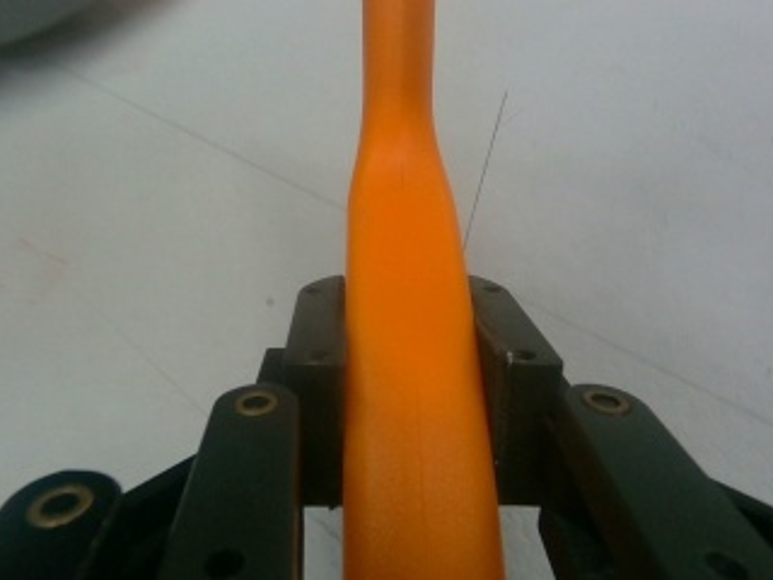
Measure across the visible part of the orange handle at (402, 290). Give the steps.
Real size ≈ 2.2 cm
Edges: (344, 290), (469, 290)
Size in the image = 469 - 344 = 125 px
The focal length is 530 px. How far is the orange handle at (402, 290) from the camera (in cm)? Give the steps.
Depth = focal length × real size / size in the image = 530 × 2.2 / 125 = 9.3 cm
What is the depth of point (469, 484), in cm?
7.3
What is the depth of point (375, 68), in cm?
11.9
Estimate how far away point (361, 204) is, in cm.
10.8
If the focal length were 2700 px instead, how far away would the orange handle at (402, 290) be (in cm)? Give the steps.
Depth = focal length × real size / size in the image = 2700 × 2.2 / 125 = 47.5 cm
